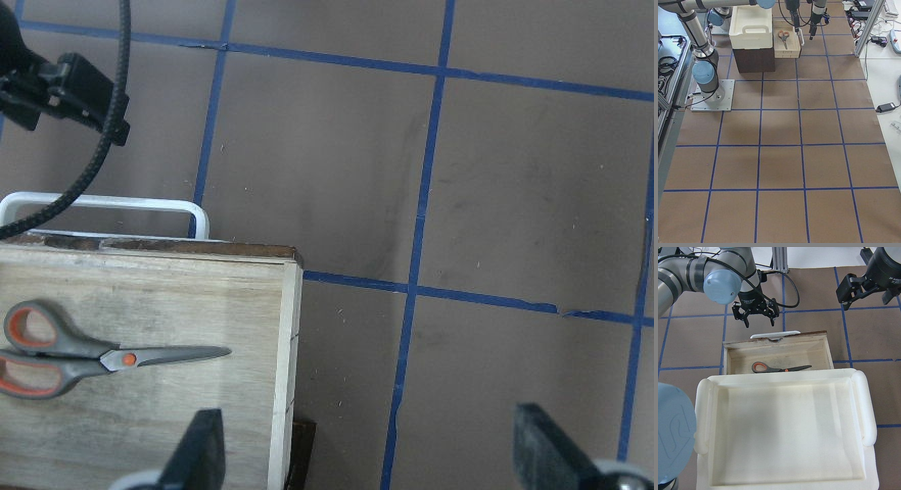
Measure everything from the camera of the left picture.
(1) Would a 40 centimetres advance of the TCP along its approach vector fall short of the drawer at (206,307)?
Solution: nope
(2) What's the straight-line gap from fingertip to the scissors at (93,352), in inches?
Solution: about 12.1 inches
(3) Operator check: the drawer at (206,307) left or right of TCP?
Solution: left
